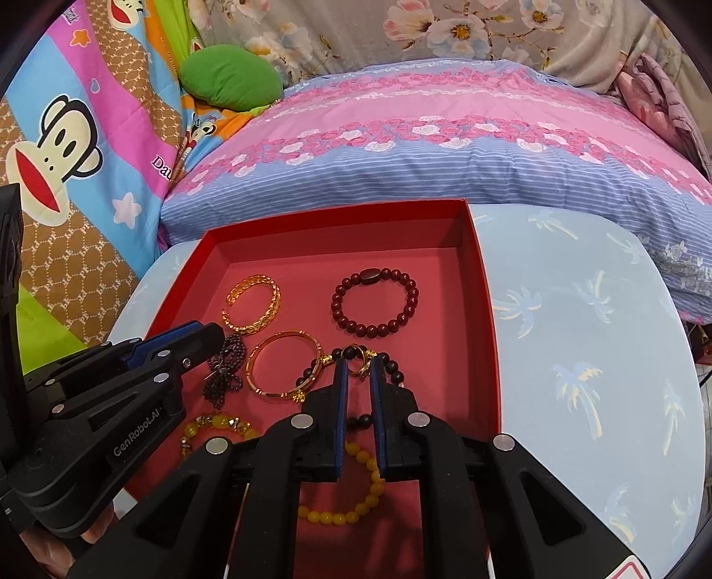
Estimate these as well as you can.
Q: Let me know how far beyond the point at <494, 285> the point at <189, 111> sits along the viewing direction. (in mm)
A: ~305 mm
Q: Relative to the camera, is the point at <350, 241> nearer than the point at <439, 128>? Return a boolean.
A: True
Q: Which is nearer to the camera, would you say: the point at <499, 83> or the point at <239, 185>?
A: The point at <239, 185>
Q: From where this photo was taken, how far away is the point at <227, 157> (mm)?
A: ~421 mm
